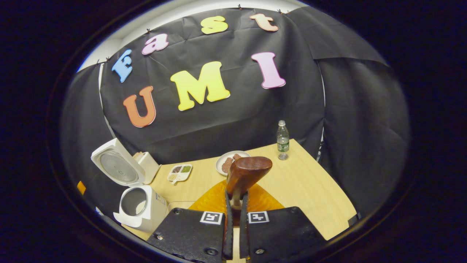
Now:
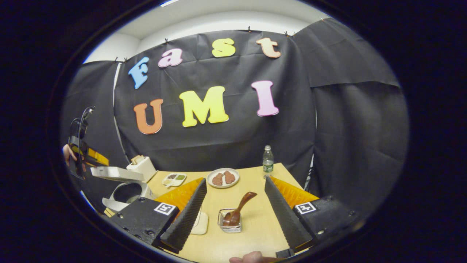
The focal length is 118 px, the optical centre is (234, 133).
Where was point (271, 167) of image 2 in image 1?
[287, 145]
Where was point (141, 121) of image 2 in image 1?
[133, 114]
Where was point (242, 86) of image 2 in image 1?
[240, 58]
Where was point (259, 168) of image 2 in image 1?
[272, 147]
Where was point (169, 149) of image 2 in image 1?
[169, 139]
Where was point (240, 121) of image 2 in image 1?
[243, 95]
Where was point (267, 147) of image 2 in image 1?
[282, 123]
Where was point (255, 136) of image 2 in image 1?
[262, 111]
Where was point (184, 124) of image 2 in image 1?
[180, 108]
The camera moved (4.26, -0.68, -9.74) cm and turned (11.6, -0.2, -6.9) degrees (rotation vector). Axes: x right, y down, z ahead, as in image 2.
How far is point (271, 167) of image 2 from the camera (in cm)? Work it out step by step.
Same point in image 1: (287, 145)
Lens distortion: too large to triangulate
Depth ~ 59.6 cm
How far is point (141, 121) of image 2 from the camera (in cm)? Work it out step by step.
Same point in image 1: (133, 114)
Lens distortion: too large to triangulate
Depth ~ 76.3 cm
